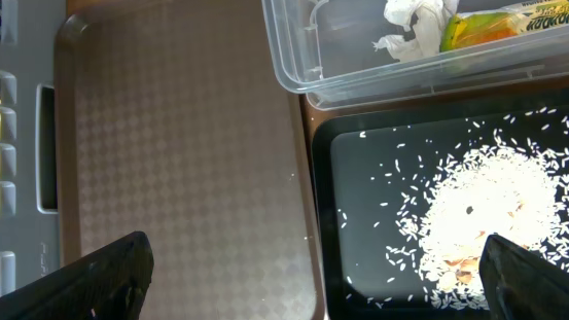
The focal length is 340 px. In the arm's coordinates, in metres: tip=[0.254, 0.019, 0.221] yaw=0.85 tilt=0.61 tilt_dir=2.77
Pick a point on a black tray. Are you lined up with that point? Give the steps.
Black tray: pixel (330, 213)
Spot straight below the gripper: (368, 211)
Gap right in the picture ≈ -0.036 m
Gap up in the picture ≈ -0.003 m
Picture right, in the arm's axes = (cos(yaw), sin(yaw)) = (cos(0.85), sin(0.85)) = (0.660, 0.751)
Picture up, in the arm's axes = (-sin(yaw), cos(yaw)) = (-0.751, 0.660)
Move = gap right × picture right + gap up × picture up = -0.036 × (0.660, 0.751) + (-0.003) × (-0.751, 0.660) = (-0.022, -0.029) m
New position = tip + move = (0.254, 0.019) + (-0.022, -0.029) = (0.232, -0.010) m
Distance to move = √((-0.022)² + (-0.029)²) = 0.036 m
Lined up (within 0.02 m)? 0.036 ≥ 0.02, so no
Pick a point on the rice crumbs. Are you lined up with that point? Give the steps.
Rice crumbs: pixel (491, 204)
Spot straight below the gripper: (368, 211)
Gap right in the picture ≈ 0.107 m
Gap up in the picture ≈ 0.007 m
Picture right, in the arm's axes = (cos(yaw), sin(yaw)) = (cos(0.85), sin(0.85)) = (0.660, 0.751)
Picture up, in the arm's axes = (-sin(yaw), cos(yaw)) = (-0.751, 0.660)
Move = gap right × picture right + gap up × picture up = 0.107 × (0.660, 0.751) + 0.007 × (-0.751, 0.660) = (0.065, 0.085) m
New position = tip + move = (0.254, 0.019) + (0.065, 0.085) = (0.319, 0.104) m
Distance to move = √(0.065² + 0.085²) = 0.107 m
Lined up (within 0.02 m)? 0.107 ≥ 0.02, so no
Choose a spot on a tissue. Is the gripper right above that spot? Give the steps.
Tissue: pixel (422, 15)
Spot straight below the gripper: (368, 211)
Gap right in the picture ≈ 0.052 m
Gap up in the picture ≈ 0.168 m
Picture right, in the arm's axes = (cos(yaw), sin(yaw)) = (cos(0.85), sin(0.85)) = (0.660, 0.751)
Picture up, in the arm's axes = (-sin(yaw), cos(yaw)) = (-0.751, 0.660)
Move = gap right × picture right + gap up × picture up = 0.052 × (0.660, 0.751) + 0.168 × (-0.751, 0.660) = (-0.092, 0.150) m
New position = tip + move = (0.254, 0.019) + (-0.092, 0.150) = (0.162, 0.169) m
Distance to move = √((-0.092)² + 0.150²) = 0.176 m
Lined up (within 0.02 m)? 0.176 ≥ 0.02, so no
